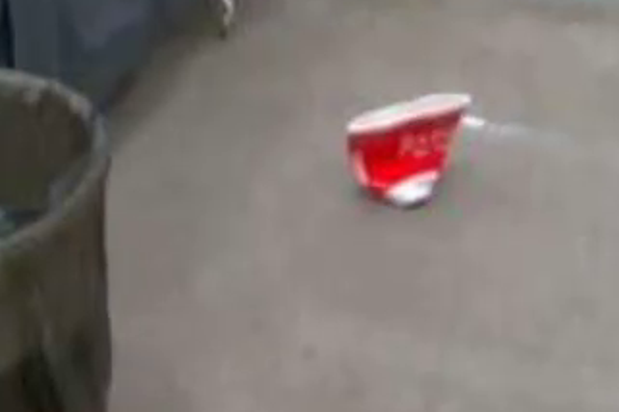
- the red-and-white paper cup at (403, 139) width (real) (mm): 121
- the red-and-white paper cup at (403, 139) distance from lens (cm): 108.2
